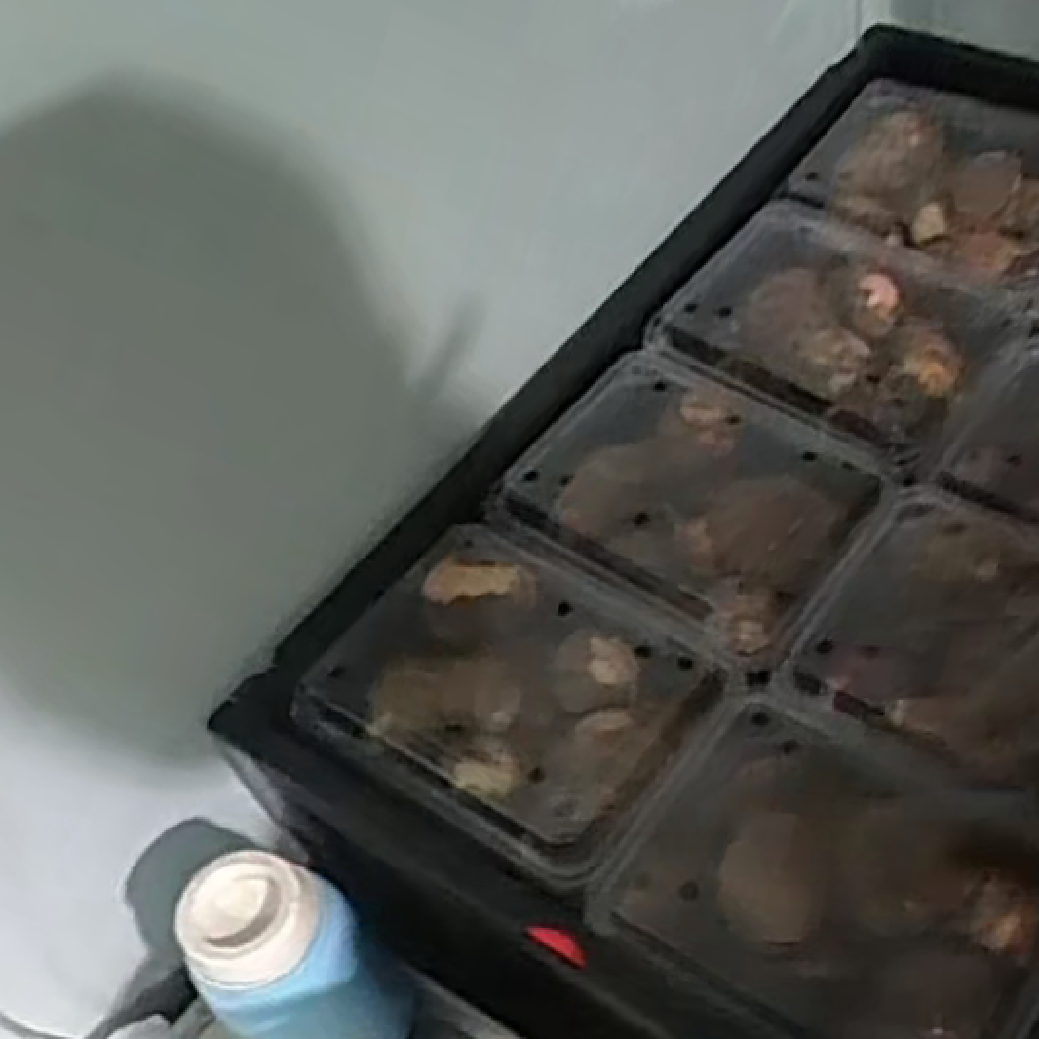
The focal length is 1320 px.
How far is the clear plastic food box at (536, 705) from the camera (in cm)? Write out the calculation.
Endpoints: (368, 606), (655, 780)
Real size ~ 15.4 cm
Size in pixels = sqrt((655 - 368)**2 + (780 - 606)**2) = 336 px
Depth = focal length * real size / size in pixels = 1320 * 15.4 / 336 = 60.5 cm
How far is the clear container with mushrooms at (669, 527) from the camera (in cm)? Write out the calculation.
Endpoints: (570, 411), (826, 579)
Real size ~ 15.2 cm
Size in pixels = sqrt((826 - 570)**2 + (579 - 411)**2) = 306 px
Depth = focal length * real size / size in pixels = 1320 * 15.2 / 306 = 65.6 cm
